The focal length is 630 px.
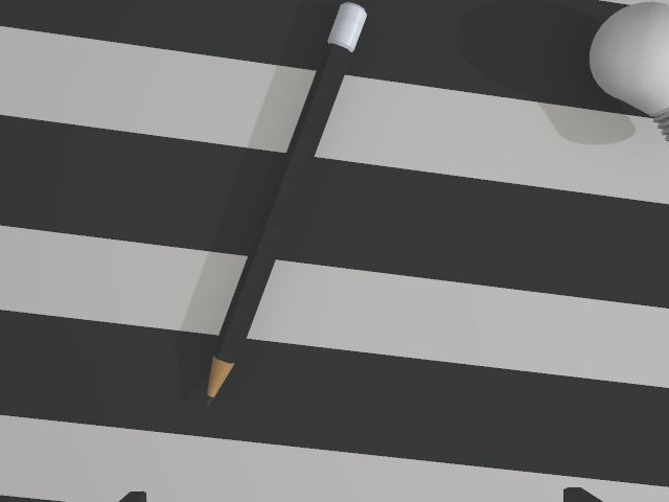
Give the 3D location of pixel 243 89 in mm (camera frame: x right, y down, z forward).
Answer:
(-28, -50, 195)

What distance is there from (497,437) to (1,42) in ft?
0.66

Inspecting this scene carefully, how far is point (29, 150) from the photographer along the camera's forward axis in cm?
19.1

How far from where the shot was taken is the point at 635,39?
177 mm

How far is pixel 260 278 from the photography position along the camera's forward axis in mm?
192

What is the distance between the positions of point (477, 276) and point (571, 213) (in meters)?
0.04

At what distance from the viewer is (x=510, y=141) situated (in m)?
0.20

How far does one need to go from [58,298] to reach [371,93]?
0.385 ft

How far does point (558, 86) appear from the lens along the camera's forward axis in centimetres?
20.2

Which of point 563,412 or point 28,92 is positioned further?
point 563,412

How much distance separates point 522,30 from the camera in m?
0.20

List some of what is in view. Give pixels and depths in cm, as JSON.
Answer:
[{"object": "bulb", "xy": [653, 69], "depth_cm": 17.8}, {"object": "pencil", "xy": [285, 192], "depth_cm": 19.1}]

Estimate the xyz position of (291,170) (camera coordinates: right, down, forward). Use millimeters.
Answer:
(-13, -24, 190)

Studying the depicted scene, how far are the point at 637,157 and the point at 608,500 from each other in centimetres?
11.4

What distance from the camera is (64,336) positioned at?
19.7 centimetres

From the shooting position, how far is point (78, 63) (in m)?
0.19
